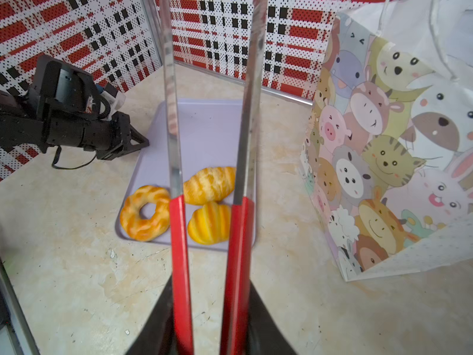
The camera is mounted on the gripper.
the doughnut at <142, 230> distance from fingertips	30.0cm
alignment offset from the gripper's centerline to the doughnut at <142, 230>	left by 11.8cm / down by 16.4cm
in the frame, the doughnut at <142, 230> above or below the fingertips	above
